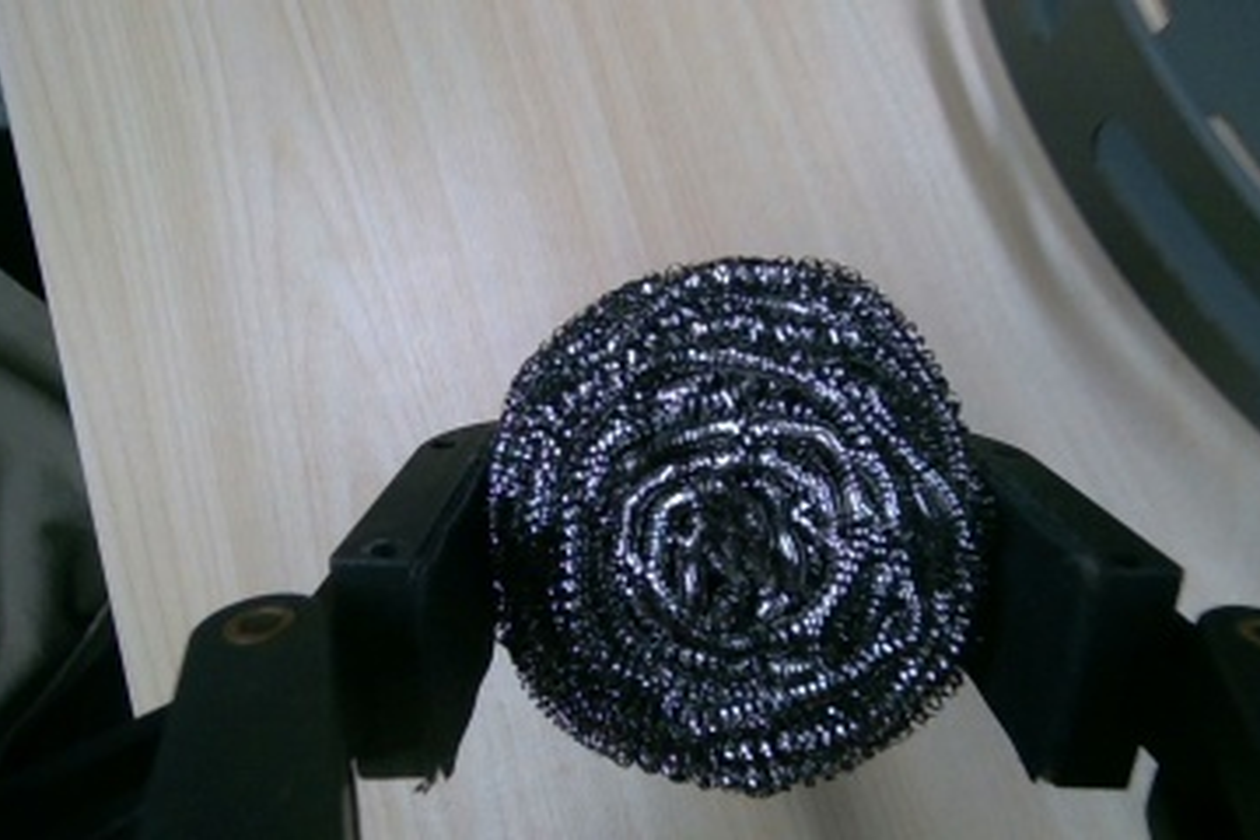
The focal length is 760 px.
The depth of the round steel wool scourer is 7 centimeters.
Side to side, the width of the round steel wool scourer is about 4 centimeters.
